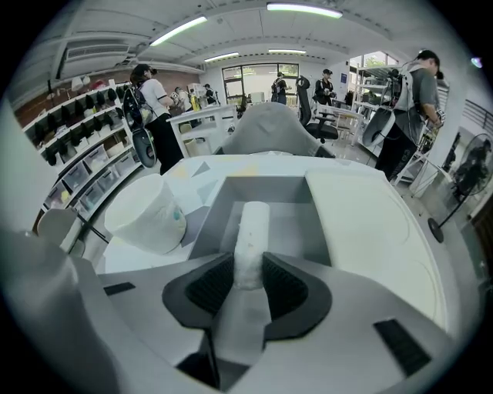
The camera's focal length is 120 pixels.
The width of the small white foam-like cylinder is 3.1 centimeters.
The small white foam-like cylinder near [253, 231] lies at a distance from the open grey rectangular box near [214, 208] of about 6.7 centimeters.
